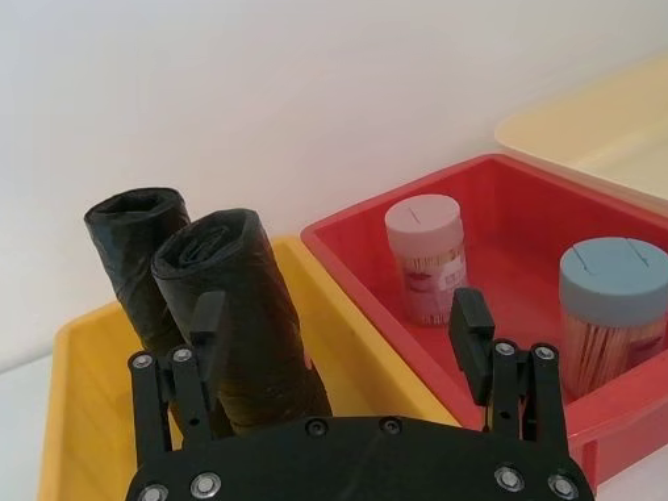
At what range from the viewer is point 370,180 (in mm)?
499

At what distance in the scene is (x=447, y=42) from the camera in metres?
0.489

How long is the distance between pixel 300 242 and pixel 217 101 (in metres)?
0.129

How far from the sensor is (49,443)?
0.934ft

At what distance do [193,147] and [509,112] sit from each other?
13.18 inches

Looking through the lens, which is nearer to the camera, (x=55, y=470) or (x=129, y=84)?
(x=55, y=470)

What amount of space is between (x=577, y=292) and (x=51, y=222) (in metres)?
0.374

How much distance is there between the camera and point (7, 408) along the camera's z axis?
414mm

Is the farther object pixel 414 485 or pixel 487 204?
pixel 487 204

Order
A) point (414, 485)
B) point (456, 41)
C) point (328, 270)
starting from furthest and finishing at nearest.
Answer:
1. point (456, 41)
2. point (328, 270)
3. point (414, 485)

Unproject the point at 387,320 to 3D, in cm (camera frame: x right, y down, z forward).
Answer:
(3.1, 4.1, 30.7)

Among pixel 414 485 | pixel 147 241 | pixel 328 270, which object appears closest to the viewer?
pixel 414 485

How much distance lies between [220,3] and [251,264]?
0.877ft

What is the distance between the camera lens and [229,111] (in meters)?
0.415

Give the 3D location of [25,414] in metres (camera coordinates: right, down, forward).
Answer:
(-0.249, 0.133, 0.407)

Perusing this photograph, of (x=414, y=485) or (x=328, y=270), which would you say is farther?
(x=328, y=270)

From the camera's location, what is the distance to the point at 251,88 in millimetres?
416

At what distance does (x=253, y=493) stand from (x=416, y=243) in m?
0.265

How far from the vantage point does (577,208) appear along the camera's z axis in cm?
38.1

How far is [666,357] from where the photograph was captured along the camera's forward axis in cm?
23.8

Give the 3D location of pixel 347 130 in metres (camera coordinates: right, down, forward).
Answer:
(0.012, -0.108, 0.471)

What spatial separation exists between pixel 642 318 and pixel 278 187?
0.981ft

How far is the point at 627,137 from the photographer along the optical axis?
0.572 m
